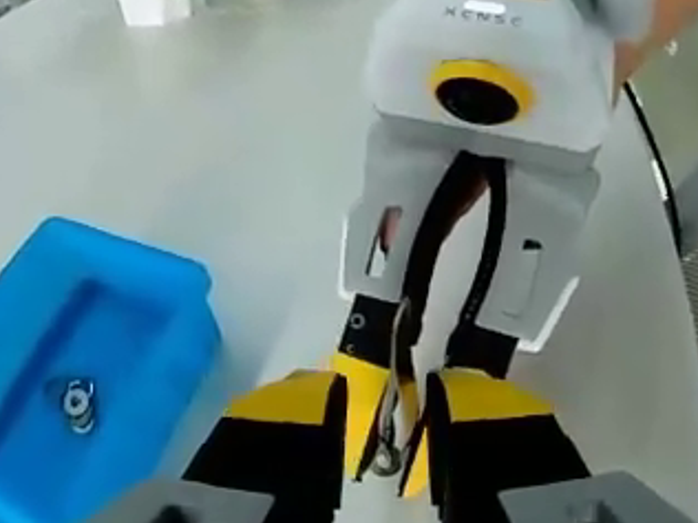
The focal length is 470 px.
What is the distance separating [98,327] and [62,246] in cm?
5.2

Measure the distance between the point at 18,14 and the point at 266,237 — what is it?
3.058 feet

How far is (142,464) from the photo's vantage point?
0.609 ft

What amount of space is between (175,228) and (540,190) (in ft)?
0.787

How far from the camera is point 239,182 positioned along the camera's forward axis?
333 mm

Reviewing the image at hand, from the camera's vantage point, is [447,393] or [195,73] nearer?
[447,393]

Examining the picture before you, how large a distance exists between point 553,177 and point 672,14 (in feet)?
0.406

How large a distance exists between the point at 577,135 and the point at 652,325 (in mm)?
175

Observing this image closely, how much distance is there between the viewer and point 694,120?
5.863 ft

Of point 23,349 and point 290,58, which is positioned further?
point 290,58

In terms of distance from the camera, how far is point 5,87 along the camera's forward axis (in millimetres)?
477

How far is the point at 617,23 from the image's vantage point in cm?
10.0

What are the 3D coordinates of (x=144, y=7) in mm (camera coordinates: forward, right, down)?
(545, -300, -341)

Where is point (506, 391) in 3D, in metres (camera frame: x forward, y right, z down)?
(0.097, 0.034, 0.030)

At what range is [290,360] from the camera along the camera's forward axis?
23.9 cm

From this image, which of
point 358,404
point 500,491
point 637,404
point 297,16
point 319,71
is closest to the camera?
point 500,491

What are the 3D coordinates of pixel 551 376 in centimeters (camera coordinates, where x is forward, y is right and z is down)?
(22.2, 10.2, 6.3)

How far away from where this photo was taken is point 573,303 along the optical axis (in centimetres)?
24.9

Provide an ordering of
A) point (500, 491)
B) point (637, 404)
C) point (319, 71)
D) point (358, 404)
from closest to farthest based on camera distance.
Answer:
point (500, 491) → point (358, 404) → point (637, 404) → point (319, 71)

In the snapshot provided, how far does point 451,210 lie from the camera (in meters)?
0.164

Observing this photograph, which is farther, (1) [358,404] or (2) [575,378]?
(2) [575,378]

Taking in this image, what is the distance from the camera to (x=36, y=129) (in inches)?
15.66

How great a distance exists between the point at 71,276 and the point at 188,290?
10.7 centimetres
